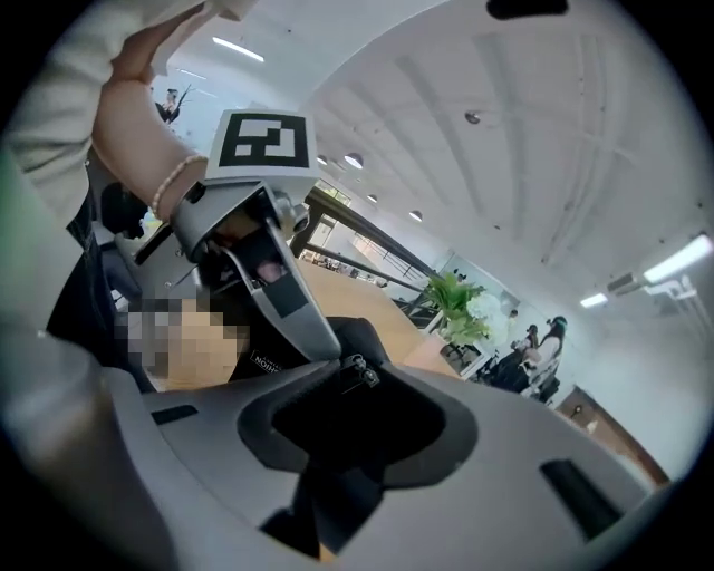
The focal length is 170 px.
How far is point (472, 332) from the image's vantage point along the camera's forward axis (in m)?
0.333

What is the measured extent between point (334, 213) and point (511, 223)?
5267mm

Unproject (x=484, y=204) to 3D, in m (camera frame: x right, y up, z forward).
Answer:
(3.494, 2.138, 3.806)

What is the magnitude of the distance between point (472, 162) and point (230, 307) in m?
4.542

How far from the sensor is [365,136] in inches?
154.67

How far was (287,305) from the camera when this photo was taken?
0.352ft

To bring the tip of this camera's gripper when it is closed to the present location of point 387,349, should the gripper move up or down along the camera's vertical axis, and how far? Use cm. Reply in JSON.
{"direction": "down", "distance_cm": 13.8}

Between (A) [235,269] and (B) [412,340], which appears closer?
(A) [235,269]

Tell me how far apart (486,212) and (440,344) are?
5.500 meters

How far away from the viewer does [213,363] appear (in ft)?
0.545

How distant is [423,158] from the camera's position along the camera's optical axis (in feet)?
12.401

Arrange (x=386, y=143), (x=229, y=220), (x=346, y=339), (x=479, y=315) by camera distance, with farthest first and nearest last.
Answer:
1. (x=386, y=143)
2. (x=479, y=315)
3. (x=346, y=339)
4. (x=229, y=220)

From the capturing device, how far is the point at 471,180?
334.9 cm

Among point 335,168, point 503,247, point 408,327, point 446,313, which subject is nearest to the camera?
point 446,313

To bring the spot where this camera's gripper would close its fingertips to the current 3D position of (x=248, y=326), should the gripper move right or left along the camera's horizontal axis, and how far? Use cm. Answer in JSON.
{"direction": "left", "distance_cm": 7.8}

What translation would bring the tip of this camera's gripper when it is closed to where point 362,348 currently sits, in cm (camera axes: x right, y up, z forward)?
(1.0, 0.0, 2.3)

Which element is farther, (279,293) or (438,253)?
(438,253)

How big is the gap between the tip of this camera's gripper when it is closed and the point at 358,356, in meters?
0.016

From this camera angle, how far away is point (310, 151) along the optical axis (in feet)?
0.332

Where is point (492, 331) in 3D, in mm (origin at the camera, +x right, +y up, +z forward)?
(273, -102, 284)

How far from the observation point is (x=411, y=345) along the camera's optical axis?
556 millimetres

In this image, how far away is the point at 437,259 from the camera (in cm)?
576.1

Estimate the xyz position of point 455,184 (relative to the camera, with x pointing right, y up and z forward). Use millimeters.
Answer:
(2699, 2705, 3944)

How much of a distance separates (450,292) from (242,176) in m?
0.425

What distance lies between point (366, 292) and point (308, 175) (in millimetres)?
655

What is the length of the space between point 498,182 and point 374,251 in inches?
173.84

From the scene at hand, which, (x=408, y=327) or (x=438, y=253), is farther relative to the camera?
(x=438, y=253)
